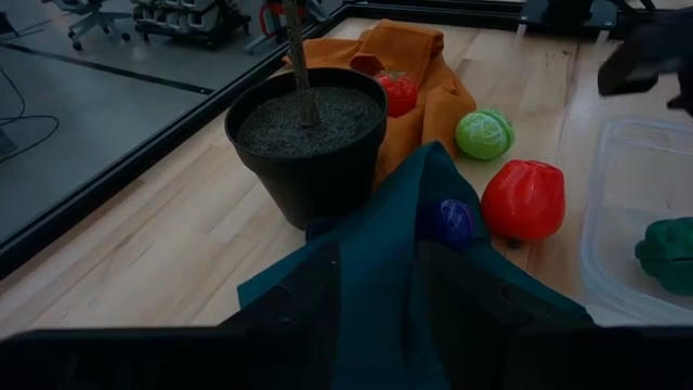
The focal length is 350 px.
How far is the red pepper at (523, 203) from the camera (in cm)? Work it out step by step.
Real size: about 6.1 cm
Opposite edges: (523, 160), (523, 244)
Apparent size = 244 - 160 = 84 px
Depth = focal length * real size / apparent size = 350 * 6.1 / 84 = 25.4 cm
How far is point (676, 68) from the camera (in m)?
0.176
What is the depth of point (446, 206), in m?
0.235
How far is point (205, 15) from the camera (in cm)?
292.4
